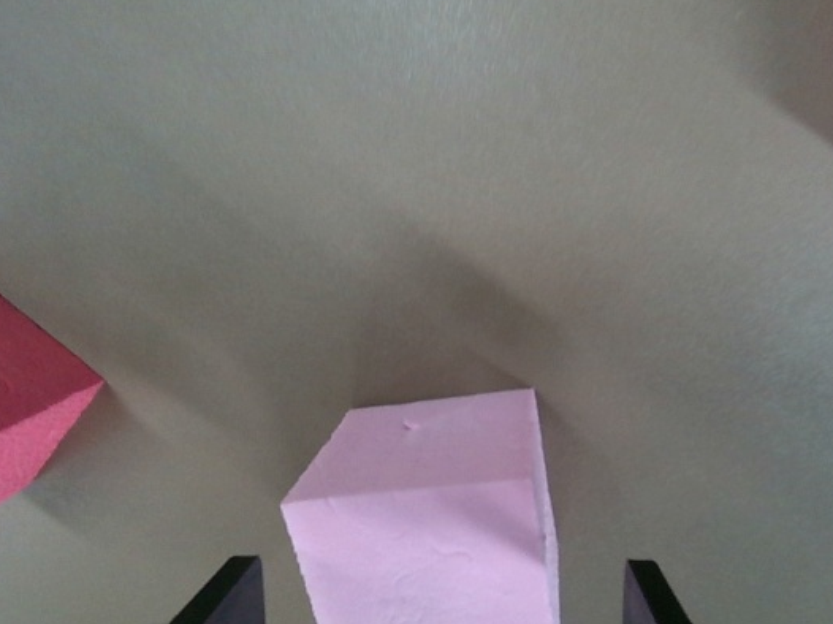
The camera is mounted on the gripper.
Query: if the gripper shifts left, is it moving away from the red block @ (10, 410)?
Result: No
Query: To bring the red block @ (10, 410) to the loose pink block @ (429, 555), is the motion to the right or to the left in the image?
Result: Right
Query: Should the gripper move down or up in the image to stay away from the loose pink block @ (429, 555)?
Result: Down
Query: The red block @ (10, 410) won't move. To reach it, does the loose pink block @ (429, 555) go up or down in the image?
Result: Up
